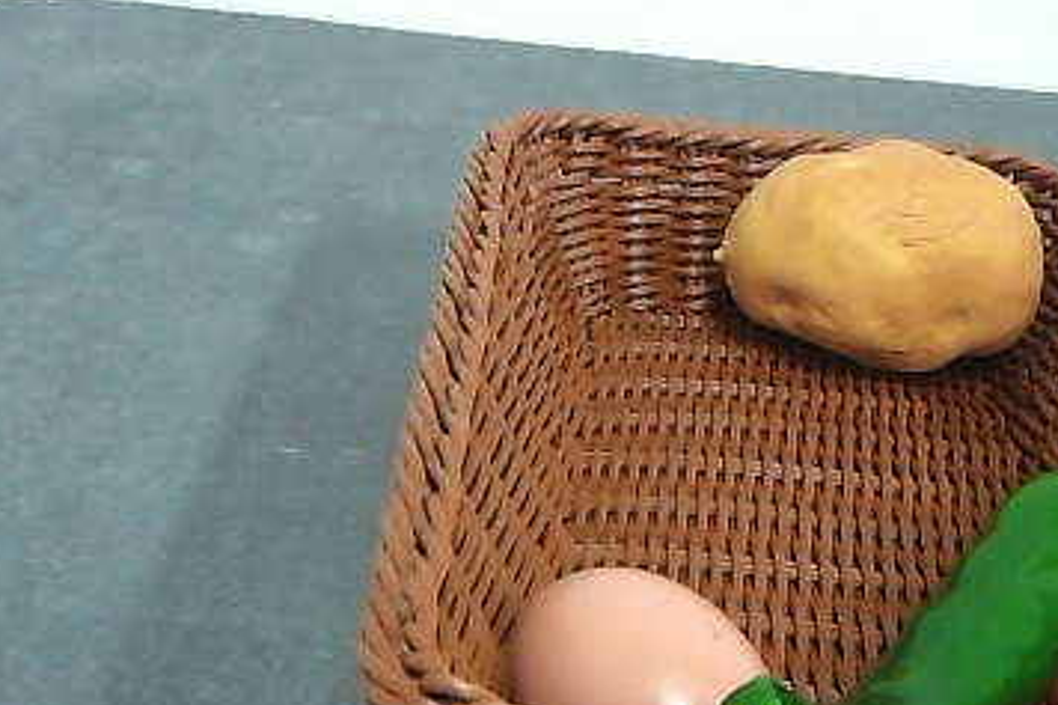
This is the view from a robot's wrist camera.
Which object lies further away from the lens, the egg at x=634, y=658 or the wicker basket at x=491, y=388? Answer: The wicker basket sits farther back.
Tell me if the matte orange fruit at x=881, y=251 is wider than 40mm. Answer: yes
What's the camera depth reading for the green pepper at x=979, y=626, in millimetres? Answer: I'd say 279mm.
